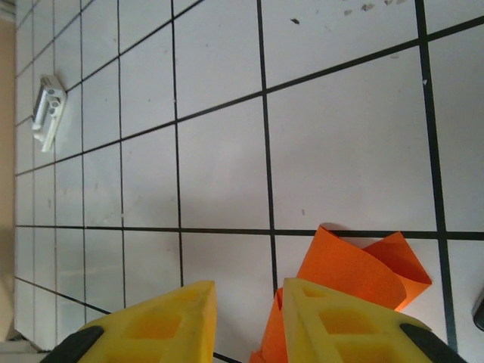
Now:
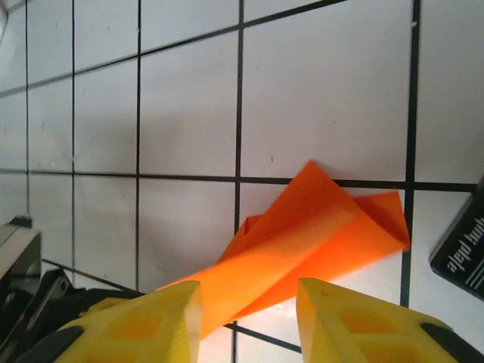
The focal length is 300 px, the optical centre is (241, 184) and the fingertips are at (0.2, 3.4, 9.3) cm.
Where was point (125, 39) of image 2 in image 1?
[163, 109]
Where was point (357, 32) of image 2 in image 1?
[372, 92]
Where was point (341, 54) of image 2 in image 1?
[359, 113]
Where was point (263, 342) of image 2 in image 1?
out of view
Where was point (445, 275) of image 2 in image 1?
out of view
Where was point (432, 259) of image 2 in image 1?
[475, 313]
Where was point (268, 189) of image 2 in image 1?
[301, 240]
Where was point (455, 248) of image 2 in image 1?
out of view
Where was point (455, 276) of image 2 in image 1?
out of view
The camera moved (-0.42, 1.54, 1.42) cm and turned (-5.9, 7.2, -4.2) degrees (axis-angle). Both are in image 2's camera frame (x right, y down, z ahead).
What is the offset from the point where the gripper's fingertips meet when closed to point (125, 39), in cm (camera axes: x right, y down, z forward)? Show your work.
Match in image 1: (163, 109)
Lens distortion: small
Without the rotation = (163, 109) rotated by (5.9, -7.2, 4.2) degrees = (125, 64)
Shift in y = 64 - 39 = 25 px
Pixels from centre = 64 - 184 = -120 px
Depth = (focal length * move down - pixels from centre * move ahead) / shift = (300 * 1.54 - (-120) * 1.42) / 25 = (462 - (-170.4)) / 25 = 632.4 / 25 = 25.3 cm
Right of the camera: about -10.0 cm
Down from the camera: about -12.4 cm
Offset = (right, down, depth) - fingertips = (-10.0, -12.4, 25.3) - (0.2, 3.4, 9.3) = (-10.2, -15.8, 16.0) cm
Between the fingers? no
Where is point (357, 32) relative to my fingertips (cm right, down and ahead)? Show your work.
Match in image 1: (372, 92)
Lens distortion: small
Without the rotation = (372, 92) rotated by (5.9, -7.2, 4.2) degrees = (340, 71)
Shift in y = 71 - 32 = 39 px
Pixels from centre = 71 - 184 = -113 px
Depth = (focal length * move down - pixels from centre * move ahead) / shift = (300 * 1.54 - (-113) * 1.42) / 39 = (462 - (-160.46)) / 39 = 622.46 / 39 = 16.0 cm
Right of the camera: about 6.2 cm
Down from the camera: about -8.3 cm
Offset = (right, down, depth) - fingertips = (6.2, -8.3, 16.0) - (0.2, 3.4, 9.3) = (6.0, -11.7, 6.7) cm
Between the fingers? no
